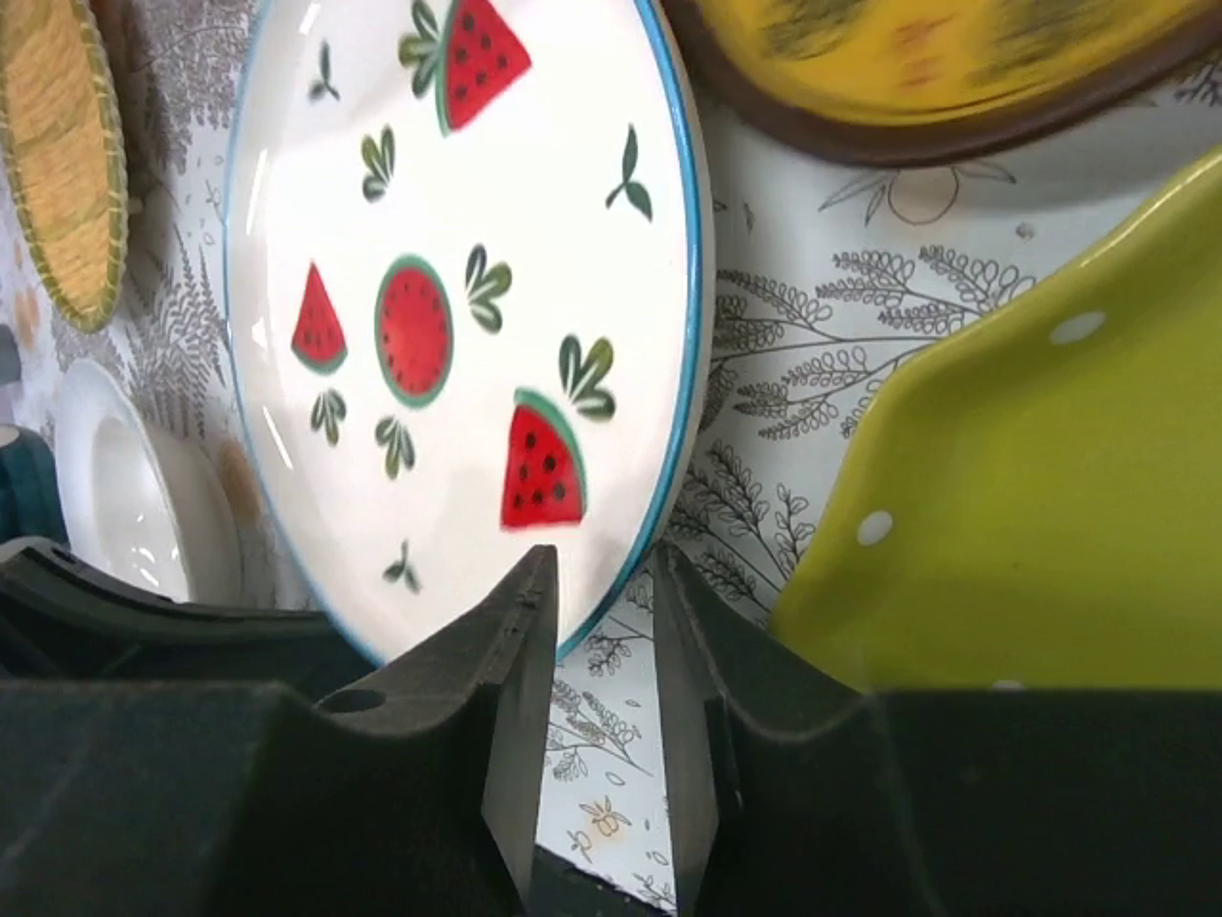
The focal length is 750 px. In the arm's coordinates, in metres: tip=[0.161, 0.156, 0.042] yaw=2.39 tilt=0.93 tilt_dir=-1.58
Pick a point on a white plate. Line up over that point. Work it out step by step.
White plate: pixel (468, 220)
Spot straight below the gripper: (633, 552)
Offset right in the image ≈ -0.068 m
Offset up in the image ≈ 0.070 m
Image right, in the arm's axes = (cos(yaw), sin(yaw)) = (cos(2.39), sin(2.39)) = (-0.731, 0.683)
Image up, in the arm's axes = (-sin(yaw), cos(yaw)) = (-0.683, -0.731)
Move = offset right × image right + offset up × image up = -0.068 × (-0.731, 0.683) + 0.070 × (-0.683, -0.731) = (0.002, -0.098) m
Target = tip + move = (0.161, 0.156) + (0.002, -0.098) = (0.163, 0.058) m
Length of the move = √(0.002² + (-0.098)²) = 0.098 m
Lined up already (within 0.02 m)? 0.098 ≥ 0.02, so no
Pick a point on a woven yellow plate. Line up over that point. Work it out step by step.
Woven yellow plate: pixel (62, 134)
Spot straight below the gripper: (633, 552)
Offset right in the image ≈ -0.393 m
Offset up in the image ≈ 0.130 m
Image right, in the arm's axes = (cos(yaw), sin(yaw)) = (cos(2.39), sin(2.39)) = (-0.731, 0.683)
Image up, in the arm's axes = (-sin(yaw), cos(yaw)) = (-0.683, -0.731)
Move = offset right × image right + offset up × image up = -0.393 × (-0.731, 0.683) + 0.130 × (-0.683, -0.731) = (0.198, -0.363) m
Target = tip + move = (0.161, 0.156) + (0.198, -0.363) = (0.359, -0.207) m
Length of the move = √(0.198² + (-0.363)²) = 0.413 m
Lined up already (within 0.02 m)? 0.413 ≥ 0.02, so no
